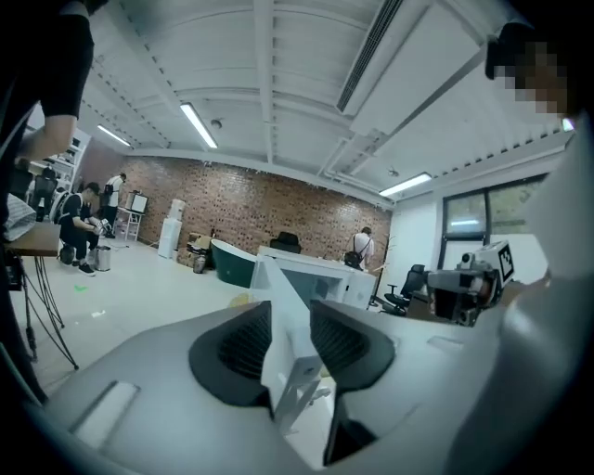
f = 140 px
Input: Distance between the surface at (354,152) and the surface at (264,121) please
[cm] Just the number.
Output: 172.2
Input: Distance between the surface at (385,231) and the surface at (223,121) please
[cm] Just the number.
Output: 463.2
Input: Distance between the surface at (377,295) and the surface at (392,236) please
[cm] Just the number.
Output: 161.1
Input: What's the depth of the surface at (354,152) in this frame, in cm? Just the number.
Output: 237.2
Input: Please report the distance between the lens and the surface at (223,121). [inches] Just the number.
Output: 82.6
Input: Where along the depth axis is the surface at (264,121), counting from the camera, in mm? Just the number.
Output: 1811
